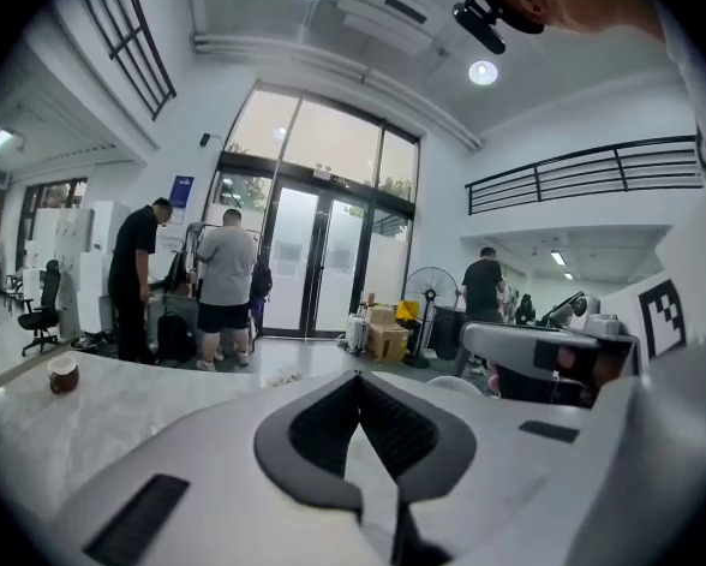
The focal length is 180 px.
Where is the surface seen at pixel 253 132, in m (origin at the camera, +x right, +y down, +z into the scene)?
(-1.628, -2.455, 2.269)

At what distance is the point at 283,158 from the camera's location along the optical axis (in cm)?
248.9

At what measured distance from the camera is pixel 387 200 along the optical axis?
10.178 ft

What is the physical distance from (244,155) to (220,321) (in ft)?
8.02

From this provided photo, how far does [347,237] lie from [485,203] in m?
3.00

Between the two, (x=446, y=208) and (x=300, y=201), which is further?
(x=446, y=208)

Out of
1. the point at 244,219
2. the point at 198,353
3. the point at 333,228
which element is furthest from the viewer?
the point at 333,228

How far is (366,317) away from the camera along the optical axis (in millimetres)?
2610

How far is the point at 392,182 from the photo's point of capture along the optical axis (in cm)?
322.0

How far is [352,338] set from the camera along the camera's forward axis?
2.50 m

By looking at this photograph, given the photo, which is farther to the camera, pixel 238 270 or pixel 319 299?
pixel 319 299

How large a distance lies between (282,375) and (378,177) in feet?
11.42

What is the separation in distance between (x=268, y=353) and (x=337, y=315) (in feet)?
4.18

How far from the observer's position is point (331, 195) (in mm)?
2817

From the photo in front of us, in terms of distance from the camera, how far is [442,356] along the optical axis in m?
2.82

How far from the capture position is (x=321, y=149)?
269.1 cm

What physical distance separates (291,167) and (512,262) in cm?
637.4

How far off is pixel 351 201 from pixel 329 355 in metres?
2.47

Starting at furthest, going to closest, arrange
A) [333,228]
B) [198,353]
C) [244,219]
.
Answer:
[333,228], [244,219], [198,353]

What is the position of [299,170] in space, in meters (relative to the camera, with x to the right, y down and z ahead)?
(-0.843, -1.773, 2.541)

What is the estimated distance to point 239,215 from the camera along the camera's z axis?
1643mm

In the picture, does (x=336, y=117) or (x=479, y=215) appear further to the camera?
(x=479, y=215)

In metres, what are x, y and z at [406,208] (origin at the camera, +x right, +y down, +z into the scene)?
(1.019, -1.432, 3.266)
